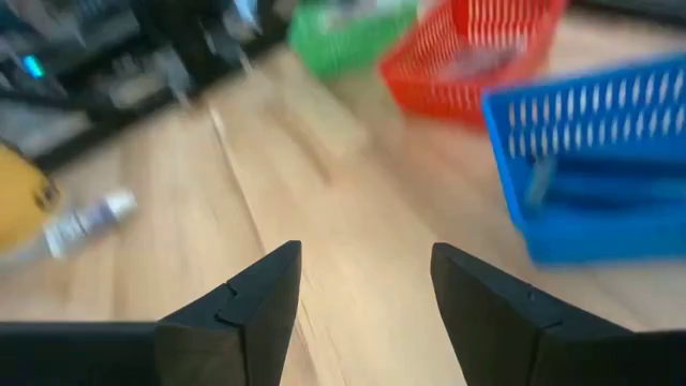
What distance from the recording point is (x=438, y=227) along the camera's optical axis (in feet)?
0.797

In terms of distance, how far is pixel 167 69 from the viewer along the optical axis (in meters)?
0.586

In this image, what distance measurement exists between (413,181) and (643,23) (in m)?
0.262

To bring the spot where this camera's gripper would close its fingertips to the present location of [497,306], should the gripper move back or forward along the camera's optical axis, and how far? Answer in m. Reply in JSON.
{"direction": "back", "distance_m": 0.040}

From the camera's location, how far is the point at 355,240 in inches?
10.19

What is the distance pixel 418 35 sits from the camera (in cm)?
33.0

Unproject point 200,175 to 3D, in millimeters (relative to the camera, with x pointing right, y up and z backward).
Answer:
(-153, 21, -383)

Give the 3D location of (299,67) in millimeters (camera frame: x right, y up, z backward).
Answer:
(-55, 175, -479)

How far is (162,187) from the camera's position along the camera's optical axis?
39.2 cm

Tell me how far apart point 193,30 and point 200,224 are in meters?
0.317

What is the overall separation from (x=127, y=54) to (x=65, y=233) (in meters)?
0.530

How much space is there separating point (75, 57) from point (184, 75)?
0.360 m

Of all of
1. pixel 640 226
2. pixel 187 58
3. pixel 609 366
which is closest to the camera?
pixel 609 366

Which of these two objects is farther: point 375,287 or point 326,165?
point 326,165

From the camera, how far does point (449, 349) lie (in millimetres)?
190

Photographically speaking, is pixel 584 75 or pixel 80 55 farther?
pixel 80 55

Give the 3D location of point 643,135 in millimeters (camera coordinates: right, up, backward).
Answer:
(202, 39, -228)

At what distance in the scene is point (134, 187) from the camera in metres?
0.410

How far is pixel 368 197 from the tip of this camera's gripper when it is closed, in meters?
0.174

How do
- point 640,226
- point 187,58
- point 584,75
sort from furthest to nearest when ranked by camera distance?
point 187,58 > point 584,75 > point 640,226

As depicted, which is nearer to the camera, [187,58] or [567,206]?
[567,206]

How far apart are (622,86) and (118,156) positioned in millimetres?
550

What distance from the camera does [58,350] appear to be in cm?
3.4

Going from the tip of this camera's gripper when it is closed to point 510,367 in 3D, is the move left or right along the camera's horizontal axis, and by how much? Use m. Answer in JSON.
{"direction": "right", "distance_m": 0.022}

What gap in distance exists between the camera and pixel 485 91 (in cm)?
24.5

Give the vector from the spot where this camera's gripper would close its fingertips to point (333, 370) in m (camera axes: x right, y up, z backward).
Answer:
(-0.014, -0.085, -0.093)

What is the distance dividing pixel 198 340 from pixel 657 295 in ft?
0.740
